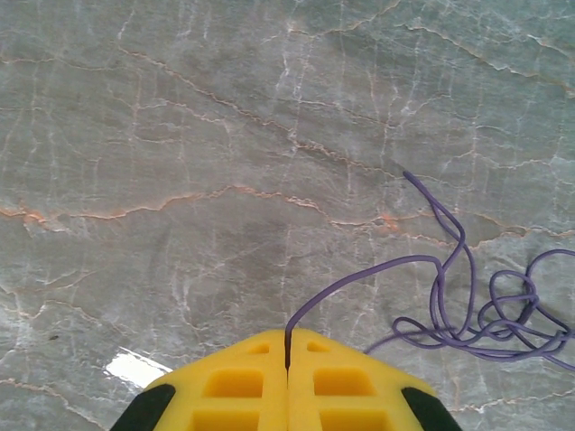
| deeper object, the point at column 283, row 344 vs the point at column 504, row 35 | The point at column 504, row 35. |
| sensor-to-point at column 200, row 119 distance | 165 mm. |
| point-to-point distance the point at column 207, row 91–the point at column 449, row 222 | 132 mm. |
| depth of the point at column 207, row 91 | 166 mm. |
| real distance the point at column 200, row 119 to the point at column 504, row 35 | 160 mm. |
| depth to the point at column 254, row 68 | 169 mm. |
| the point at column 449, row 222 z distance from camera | 172 mm. |
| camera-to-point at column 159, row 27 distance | 167 mm. |
